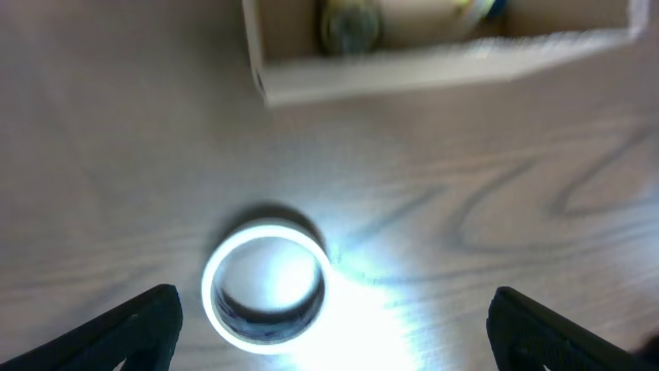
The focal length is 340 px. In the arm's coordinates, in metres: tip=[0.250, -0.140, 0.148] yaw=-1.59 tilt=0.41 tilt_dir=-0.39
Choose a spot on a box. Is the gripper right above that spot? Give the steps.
Box: at (548, 32)
Going straight down, the gripper lands at: (298, 215)
Gap right in the image ~ 0.154 m
Gap up in the image ~ 0.124 m
Image right, in the arm's axes = (cos(yaw), sin(yaw)) = (cos(-1.59), sin(-1.59)) = (-0.019, -1.000)
Image up, in the arm's axes = (-sin(yaw), cos(yaw)) = (1.000, -0.019)
Move = gap right * image right + gap up * image up = 0.154 * (-0.019, -1.000) + 0.124 * (1.000, -0.019) = (0.121, -0.156) m
New position = tip + move = (0.250, -0.140) + (0.121, -0.156) = (0.371, -0.296) m
Distance to move = sqrt(0.121**2 + (-0.156)**2) = 0.197 m
Lined up (within 0.02 m)? 0.197 >= 0.02, so no
